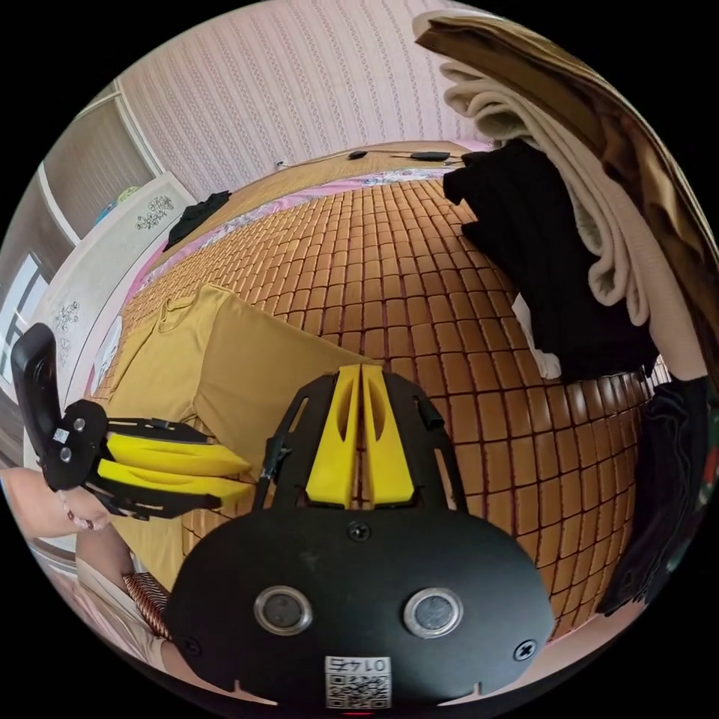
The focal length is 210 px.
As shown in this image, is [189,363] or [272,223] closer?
[189,363]

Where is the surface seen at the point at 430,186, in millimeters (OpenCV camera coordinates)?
(173, -442, 393)

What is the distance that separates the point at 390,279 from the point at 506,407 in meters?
0.20

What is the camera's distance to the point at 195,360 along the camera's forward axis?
281mm

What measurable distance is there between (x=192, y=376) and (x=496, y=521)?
1.357 feet

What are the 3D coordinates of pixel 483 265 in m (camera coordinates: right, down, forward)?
(0.166, -0.134, 0.236)

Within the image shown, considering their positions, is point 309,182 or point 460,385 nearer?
point 460,385

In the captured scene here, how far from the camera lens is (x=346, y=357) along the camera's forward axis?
21.3 cm

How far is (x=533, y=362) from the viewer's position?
16.6cm

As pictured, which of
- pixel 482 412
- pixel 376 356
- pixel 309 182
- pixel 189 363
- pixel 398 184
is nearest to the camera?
pixel 482 412

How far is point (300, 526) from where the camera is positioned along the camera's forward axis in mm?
43

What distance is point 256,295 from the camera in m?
0.31

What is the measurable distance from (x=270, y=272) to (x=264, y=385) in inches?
8.93

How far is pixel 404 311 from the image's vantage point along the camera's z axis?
0.23m

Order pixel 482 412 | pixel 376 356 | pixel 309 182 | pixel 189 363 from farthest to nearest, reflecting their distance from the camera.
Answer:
pixel 309 182 → pixel 189 363 → pixel 376 356 → pixel 482 412

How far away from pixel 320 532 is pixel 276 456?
0.03 m

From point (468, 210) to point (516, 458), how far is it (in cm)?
42.4

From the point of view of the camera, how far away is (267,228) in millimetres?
457

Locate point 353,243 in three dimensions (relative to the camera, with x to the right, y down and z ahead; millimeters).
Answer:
(-11, -202, 316)

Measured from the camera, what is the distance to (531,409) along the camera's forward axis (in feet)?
0.49

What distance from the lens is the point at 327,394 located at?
9.4 centimetres

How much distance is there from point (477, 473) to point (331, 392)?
0.453ft
